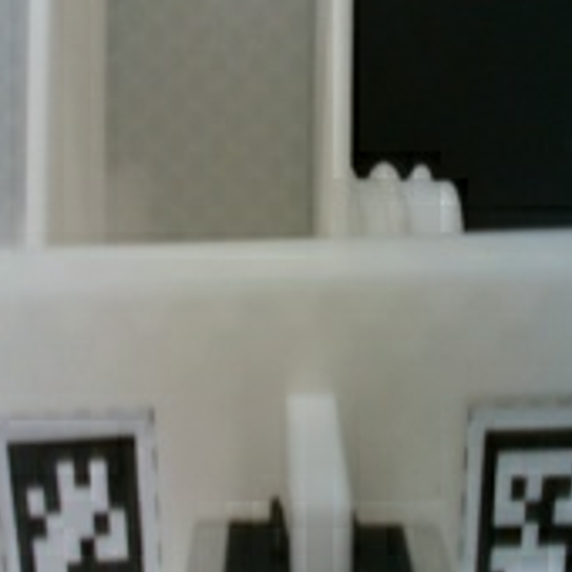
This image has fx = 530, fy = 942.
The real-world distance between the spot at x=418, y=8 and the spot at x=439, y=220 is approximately 2.0 inches.
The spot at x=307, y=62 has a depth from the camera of 5.9 inches.
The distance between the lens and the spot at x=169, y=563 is 3.2 inches.
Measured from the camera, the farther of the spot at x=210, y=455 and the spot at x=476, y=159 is the spot at x=476, y=159.
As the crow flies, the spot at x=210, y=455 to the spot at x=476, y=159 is 4.1 inches.
